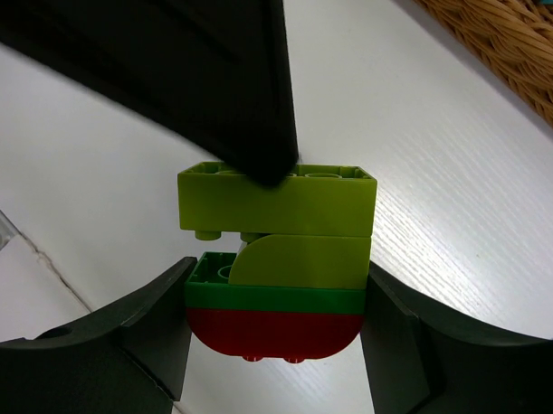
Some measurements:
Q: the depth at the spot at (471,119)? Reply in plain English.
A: The camera sees the spot at (471,119) at a depth of 0.263 m.
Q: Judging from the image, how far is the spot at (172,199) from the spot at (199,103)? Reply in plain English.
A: The straight-line distance between the spot at (172,199) and the spot at (199,103) is 0.225 m.
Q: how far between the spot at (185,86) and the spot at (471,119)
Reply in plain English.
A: The spot at (185,86) and the spot at (471,119) are 0.250 m apart.
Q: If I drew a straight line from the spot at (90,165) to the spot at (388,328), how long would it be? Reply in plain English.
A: Taking depth into account, the spot at (90,165) and the spot at (388,328) are 0.288 m apart.
